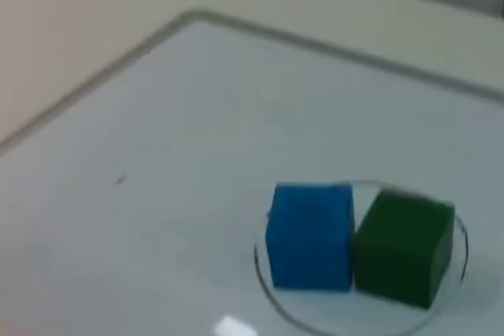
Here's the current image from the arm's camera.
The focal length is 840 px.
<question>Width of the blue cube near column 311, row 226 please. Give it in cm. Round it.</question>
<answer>5 cm</answer>
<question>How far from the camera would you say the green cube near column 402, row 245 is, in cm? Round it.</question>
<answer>48 cm</answer>
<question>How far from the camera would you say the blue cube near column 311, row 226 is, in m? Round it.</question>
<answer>0.50 m</answer>
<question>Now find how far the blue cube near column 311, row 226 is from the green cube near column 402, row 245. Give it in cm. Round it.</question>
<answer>6 cm</answer>
